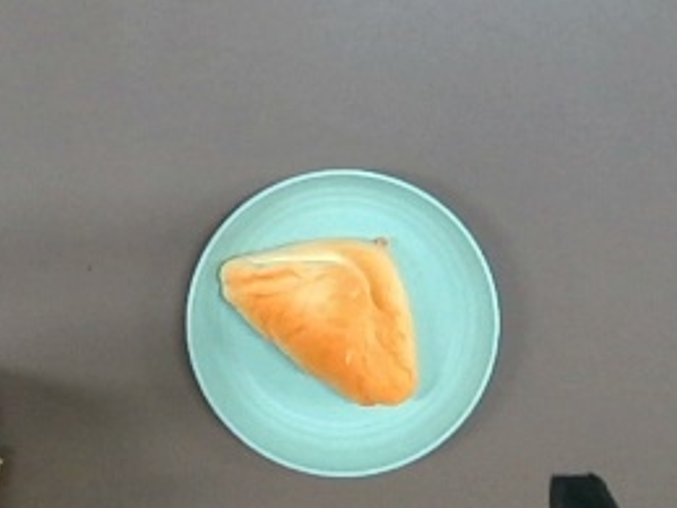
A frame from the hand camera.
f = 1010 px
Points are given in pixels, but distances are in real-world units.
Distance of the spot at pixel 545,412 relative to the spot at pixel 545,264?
Roughly 10.0 cm in a straight line.

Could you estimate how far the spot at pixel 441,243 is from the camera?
I'd estimate 65.9 cm.

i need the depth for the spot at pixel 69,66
It's roughly 64.6 cm from the lens.

